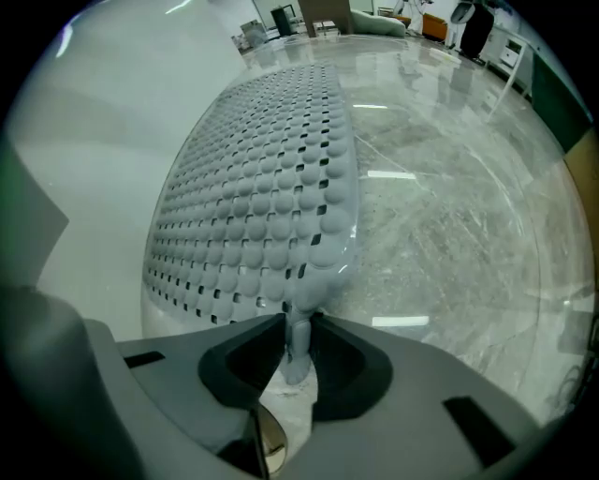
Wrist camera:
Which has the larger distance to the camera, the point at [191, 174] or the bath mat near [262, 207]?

the point at [191, 174]

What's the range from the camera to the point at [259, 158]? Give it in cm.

14.9 centimeters

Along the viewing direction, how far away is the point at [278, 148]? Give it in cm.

14.7 centimeters

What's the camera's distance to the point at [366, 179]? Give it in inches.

4.9 inches

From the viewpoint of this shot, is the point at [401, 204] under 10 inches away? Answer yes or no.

yes

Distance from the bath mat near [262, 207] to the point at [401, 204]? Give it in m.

0.132 meters

